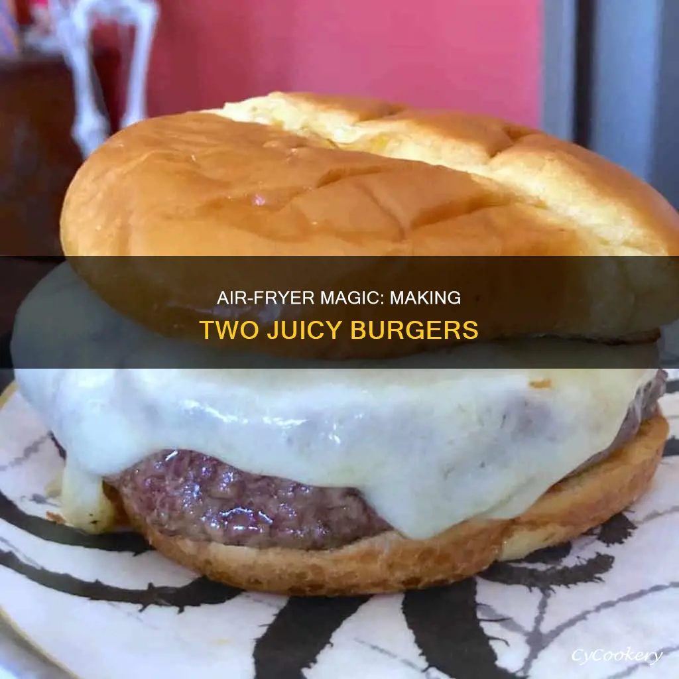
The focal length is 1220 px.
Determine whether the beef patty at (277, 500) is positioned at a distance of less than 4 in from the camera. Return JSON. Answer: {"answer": false}
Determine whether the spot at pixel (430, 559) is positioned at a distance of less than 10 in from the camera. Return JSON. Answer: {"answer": true}
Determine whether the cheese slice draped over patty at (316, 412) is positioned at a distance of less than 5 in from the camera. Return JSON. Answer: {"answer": false}
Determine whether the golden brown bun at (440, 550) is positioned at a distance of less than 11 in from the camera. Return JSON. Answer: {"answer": true}
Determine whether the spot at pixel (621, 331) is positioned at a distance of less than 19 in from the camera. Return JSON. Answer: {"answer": true}
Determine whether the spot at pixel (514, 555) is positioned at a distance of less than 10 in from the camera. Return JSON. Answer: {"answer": true}
